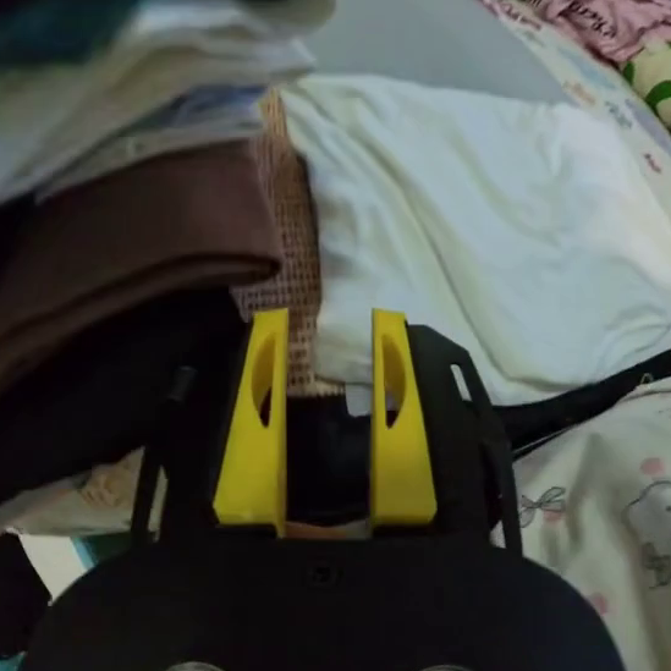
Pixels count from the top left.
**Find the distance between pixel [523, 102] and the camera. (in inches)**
15

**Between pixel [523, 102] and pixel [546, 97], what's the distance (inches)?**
3

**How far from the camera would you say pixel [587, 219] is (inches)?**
13

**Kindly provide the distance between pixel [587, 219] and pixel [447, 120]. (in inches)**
8

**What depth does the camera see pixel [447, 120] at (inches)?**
13

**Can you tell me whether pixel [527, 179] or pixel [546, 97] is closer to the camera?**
pixel [527, 179]

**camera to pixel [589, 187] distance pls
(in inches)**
14

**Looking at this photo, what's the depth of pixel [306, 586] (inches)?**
2

